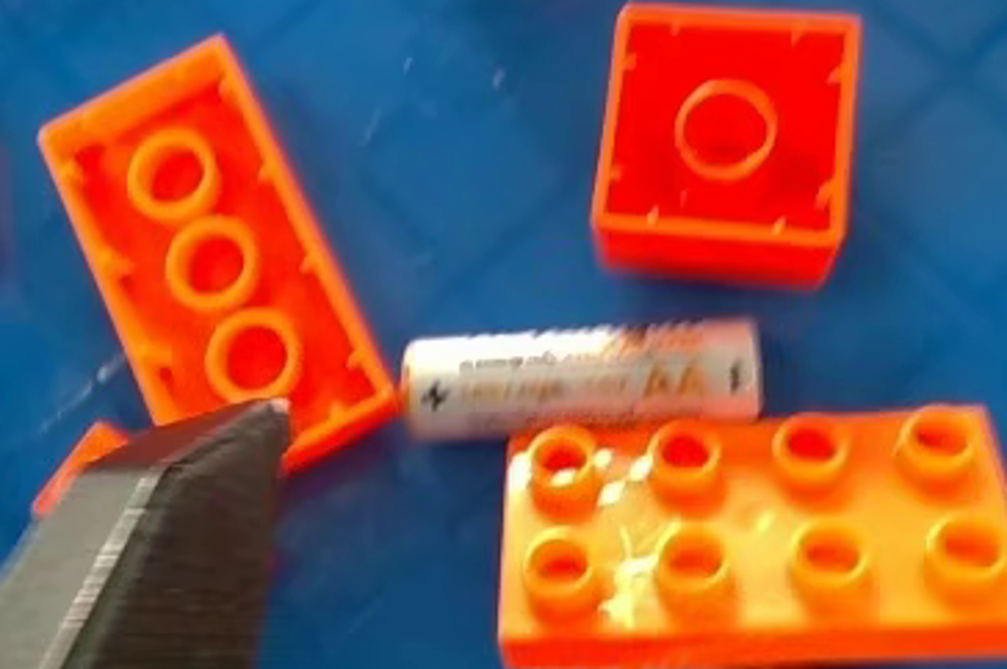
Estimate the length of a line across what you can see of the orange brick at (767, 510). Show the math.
Physical size ≈ 2.9 cm
Edge pixels: (763, 421), (775, 667)
Apparent size = sqrt((775 - 763)^2 + (667 - 421)^2) = 246 px
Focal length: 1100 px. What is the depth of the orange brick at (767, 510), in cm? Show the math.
Distance = focal length * physical size / apparent size = 1100 * 2.9 / 246 = 13.0 cm
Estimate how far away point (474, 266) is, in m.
0.157
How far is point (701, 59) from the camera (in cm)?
14.9
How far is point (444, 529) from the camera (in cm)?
14.8
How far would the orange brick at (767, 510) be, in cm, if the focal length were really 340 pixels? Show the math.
Distance = focal length * physical size / apparent size = 340 * 2.9 / 246 = 4.0 cm
